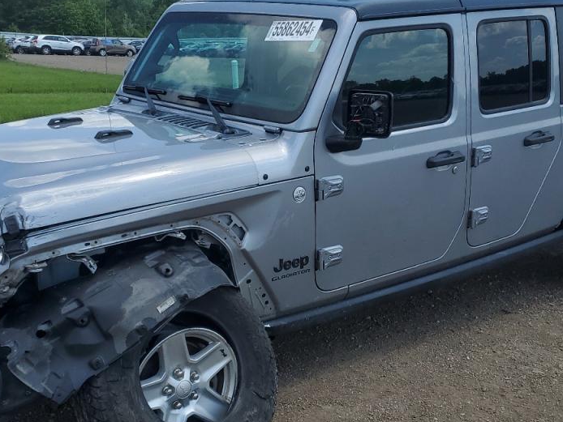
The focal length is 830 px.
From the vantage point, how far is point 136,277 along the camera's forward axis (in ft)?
11.1

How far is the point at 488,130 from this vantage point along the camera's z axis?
4.83m

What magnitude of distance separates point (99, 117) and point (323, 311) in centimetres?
171

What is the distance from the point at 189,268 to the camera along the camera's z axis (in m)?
3.50

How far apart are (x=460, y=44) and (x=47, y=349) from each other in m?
2.85

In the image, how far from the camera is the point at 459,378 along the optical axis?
467 centimetres

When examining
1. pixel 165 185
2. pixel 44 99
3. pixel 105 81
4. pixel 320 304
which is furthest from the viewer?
pixel 105 81

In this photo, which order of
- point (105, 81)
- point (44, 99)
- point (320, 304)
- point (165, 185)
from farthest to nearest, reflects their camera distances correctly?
point (105, 81)
point (44, 99)
point (320, 304)
point (165, 185)

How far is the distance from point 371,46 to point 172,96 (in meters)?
1.20

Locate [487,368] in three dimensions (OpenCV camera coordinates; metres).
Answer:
(1.20, 0.92, 4.81)

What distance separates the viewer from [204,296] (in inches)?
142

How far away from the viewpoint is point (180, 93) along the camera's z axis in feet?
15.5

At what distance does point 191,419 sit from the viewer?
3702 millimetres

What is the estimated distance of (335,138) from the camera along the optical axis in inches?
159

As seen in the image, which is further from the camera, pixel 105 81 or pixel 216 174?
pixel 105 81

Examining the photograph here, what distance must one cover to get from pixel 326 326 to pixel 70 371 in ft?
8.04

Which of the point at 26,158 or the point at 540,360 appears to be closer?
the point at 26,158

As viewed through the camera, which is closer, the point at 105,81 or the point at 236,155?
the point at 236,155

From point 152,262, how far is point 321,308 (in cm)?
115

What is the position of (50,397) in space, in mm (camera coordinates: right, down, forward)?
(-882, 712, 3120)

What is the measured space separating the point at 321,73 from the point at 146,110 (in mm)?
1199

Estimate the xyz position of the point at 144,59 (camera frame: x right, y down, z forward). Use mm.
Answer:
(-858, -950, 5179)

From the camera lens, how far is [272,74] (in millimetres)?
4307
